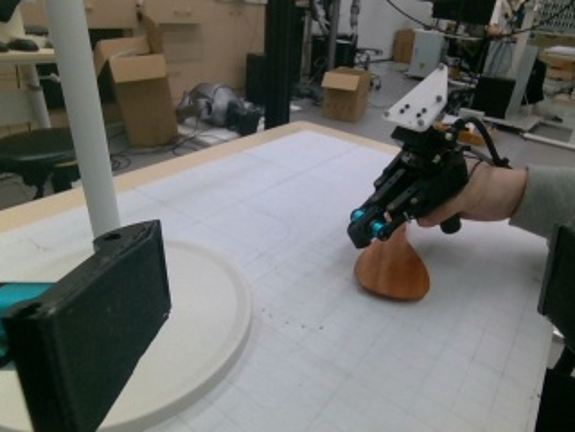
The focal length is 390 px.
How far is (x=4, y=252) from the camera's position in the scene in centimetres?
40.2

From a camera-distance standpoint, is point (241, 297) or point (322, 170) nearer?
point (241, 297)

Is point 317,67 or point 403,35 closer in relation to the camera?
point 317,67

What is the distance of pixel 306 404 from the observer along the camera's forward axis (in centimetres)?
26.8

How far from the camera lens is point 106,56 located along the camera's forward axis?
223.3cm

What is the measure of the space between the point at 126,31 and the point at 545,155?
120.93 inches

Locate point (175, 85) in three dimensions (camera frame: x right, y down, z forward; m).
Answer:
(-0.824, -0.964, 2.945)

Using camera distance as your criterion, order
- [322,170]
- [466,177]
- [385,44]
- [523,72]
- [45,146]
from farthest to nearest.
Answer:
[385,44]
[523,72]
[45,146]
[322,170]
[466,177]

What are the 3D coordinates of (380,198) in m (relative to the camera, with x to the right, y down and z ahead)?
(0.092, -0.017, 0.380)

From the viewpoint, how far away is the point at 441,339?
32.4 cm

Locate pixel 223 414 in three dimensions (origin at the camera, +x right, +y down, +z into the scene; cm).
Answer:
(-4.1, 13.0, 25.9)

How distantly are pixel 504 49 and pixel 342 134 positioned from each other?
10.804ft

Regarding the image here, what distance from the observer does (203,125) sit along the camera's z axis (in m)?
2.725

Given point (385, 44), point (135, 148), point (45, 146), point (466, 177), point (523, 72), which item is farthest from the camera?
point (385, 44)

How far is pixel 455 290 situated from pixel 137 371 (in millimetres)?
294

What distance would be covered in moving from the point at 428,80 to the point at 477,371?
0.856 feet

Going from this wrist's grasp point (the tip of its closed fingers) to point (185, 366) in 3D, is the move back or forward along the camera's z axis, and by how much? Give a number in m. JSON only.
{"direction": "forward", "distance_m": 0.166}

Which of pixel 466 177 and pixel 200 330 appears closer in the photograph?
pixel 200 330

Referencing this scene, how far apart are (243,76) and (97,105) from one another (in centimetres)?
341.0

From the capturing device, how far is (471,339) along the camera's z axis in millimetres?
325

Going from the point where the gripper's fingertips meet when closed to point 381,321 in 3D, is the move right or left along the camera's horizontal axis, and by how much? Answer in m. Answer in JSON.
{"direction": "right", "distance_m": 0.066}

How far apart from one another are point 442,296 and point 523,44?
368.7 centimetres

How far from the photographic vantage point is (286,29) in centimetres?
159.2

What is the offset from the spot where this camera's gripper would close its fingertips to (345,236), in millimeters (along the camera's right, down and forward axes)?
(52, 17, 347)

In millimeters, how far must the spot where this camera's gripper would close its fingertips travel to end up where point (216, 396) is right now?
207

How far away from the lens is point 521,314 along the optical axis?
1.163ft

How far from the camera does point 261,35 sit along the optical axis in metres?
3.460
